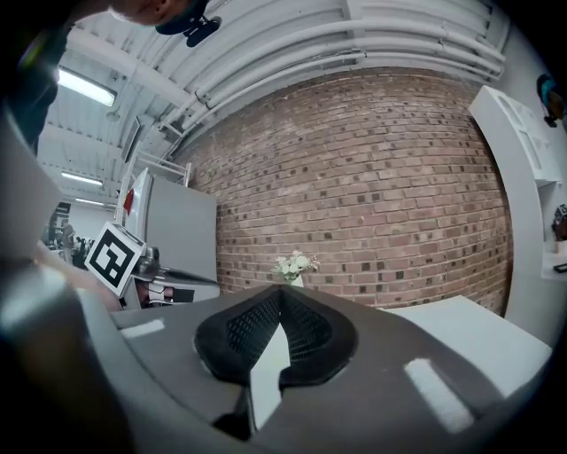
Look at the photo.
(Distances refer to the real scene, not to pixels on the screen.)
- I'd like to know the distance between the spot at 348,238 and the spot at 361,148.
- 531 millimetres
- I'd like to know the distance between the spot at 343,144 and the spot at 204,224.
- 1047 millimetres
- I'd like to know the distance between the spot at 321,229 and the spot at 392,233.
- 377 millimetres
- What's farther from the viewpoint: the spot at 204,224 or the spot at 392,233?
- the spot at 204,224
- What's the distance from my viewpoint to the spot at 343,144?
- 705 millimetres
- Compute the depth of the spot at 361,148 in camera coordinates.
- 658 millimetres
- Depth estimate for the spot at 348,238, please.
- 652 millimetres
